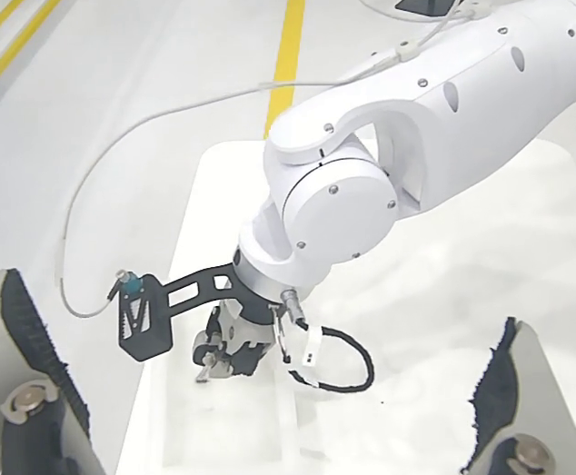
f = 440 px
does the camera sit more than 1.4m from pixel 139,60 Yes.
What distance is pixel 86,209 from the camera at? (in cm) 160.5
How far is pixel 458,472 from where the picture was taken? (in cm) 42.7
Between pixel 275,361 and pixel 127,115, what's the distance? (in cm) 178.4
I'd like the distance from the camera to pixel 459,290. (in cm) 56.8
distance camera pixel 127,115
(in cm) 196.7
